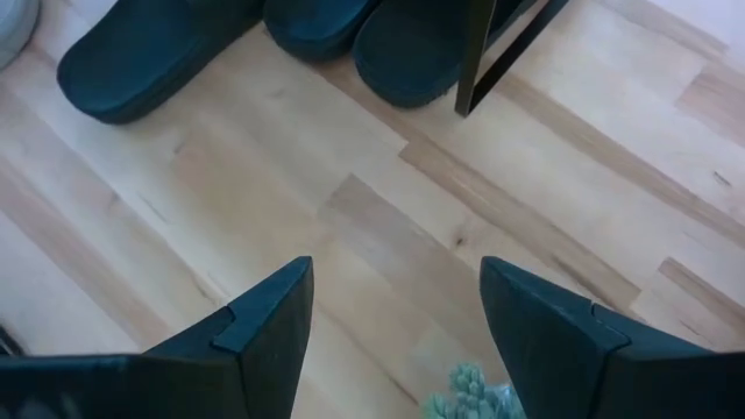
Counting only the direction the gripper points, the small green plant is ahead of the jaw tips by 3.9 cm.
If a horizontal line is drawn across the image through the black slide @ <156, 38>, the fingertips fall below it.
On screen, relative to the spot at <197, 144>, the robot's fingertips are lower.
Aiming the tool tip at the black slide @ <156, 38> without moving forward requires 18.1 cm to the left and 7.7 cm up.
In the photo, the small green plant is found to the right of the gripper.
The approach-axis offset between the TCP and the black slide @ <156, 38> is 22.8 cm.
